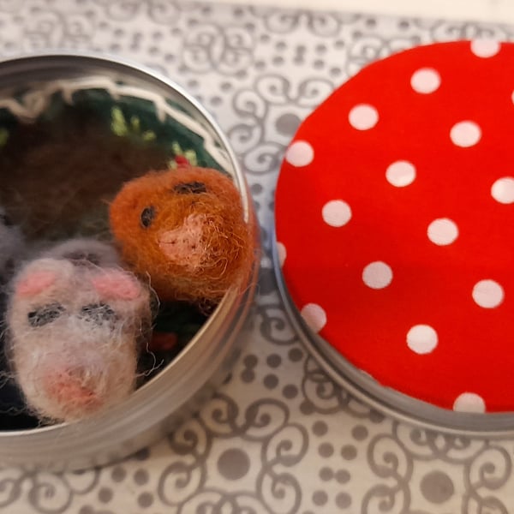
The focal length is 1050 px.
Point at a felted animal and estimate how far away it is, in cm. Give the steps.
Pixel: (75, 331)
Opposite edges: (67, 420), (86, 240)
Size in the image = sqrt((86 - 67)^2 + (420 - 240)^2) = 181 px
Physical size: about 3.4 cm
Distance from the camera = focal length * physical size / size in the image = 1050 * 3.4 / 181 = 19.7 cm
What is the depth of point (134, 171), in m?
0.248
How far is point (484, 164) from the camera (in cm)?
26.1
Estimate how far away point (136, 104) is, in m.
0.243
